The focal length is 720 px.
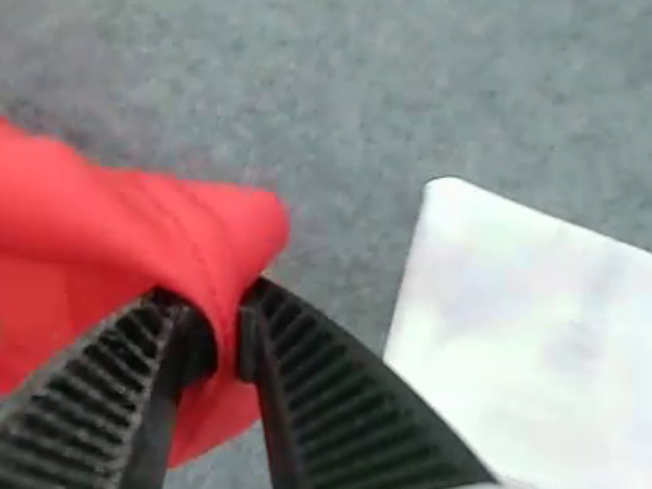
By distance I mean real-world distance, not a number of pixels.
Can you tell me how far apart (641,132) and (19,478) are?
1.316ft

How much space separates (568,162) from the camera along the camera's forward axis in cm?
39.8

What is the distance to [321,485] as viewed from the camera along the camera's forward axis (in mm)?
89

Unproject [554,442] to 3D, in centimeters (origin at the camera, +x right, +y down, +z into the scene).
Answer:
(10.6, 9.2, 35.8)

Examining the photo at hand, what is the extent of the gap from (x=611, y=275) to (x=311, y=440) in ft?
1.046

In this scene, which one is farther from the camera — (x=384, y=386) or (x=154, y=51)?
(x=154, y=51)

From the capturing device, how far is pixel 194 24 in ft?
1.159

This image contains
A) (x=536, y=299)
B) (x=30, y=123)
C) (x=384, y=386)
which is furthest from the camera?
(x=536, y=299)

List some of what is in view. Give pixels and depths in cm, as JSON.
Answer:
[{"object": "folded shirt", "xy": [563, 353], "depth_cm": 36.5}]

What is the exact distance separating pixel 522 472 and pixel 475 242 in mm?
107

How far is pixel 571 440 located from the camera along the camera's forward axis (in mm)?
361

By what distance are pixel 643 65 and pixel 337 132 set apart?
188 millimetres

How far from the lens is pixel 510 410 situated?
35.5 cm

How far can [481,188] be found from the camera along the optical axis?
0.381 meters

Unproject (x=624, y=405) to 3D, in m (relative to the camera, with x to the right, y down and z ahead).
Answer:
(0.143, 0.077, 0.369)

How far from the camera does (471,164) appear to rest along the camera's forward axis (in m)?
0.382

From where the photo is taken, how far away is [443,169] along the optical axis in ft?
1.239

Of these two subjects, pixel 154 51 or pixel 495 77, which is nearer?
pixel 154 51
